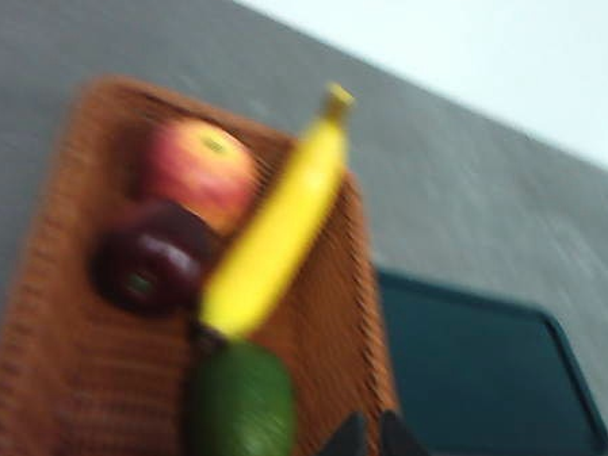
[INFO] fingertip plane to the red apple seen at (x=197, y=171): 259mm
[INFO] the banana seen at (x=275, y=221) left-right offset: 64mm left
[INFO] side shift to align with the avocado seen at (x=241, y=416): 65mm left
[INFO] TCP correction for the red apple seen at (x=197, y=171): 105mm left / 5mm up
[INFO] the dark purple fruit seen at (x=150, y=257) left/right from fingers: 118mm left
